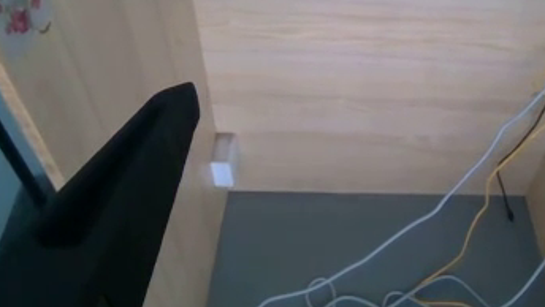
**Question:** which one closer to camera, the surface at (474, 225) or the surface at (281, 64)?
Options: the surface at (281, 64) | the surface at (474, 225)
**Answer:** the surface at (281, 64)

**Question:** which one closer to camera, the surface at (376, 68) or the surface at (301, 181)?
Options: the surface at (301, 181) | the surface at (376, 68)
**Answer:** the surface at (376, 68)

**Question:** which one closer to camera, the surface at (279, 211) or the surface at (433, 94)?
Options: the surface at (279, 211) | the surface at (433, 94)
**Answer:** the surface at (433, 94)

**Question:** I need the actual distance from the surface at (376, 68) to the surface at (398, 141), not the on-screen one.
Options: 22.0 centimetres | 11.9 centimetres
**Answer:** 22.0 centimetres

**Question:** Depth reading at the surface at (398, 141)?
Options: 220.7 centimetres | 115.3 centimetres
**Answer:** 115.3 centimetres

